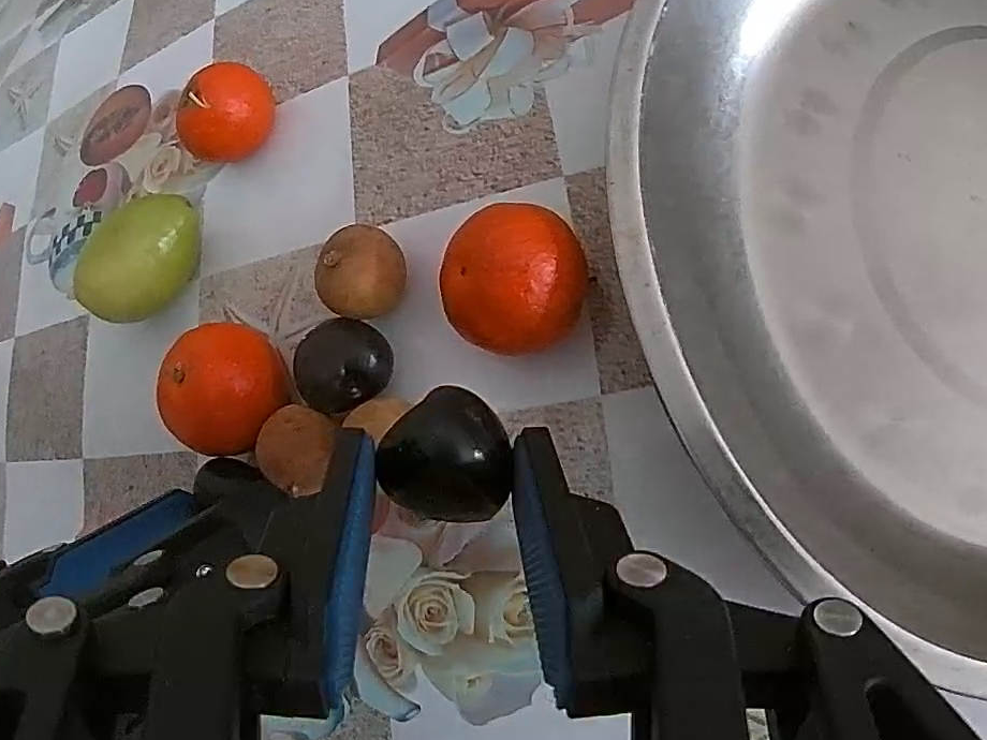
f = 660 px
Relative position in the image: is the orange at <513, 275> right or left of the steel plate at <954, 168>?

left

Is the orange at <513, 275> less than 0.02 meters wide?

No

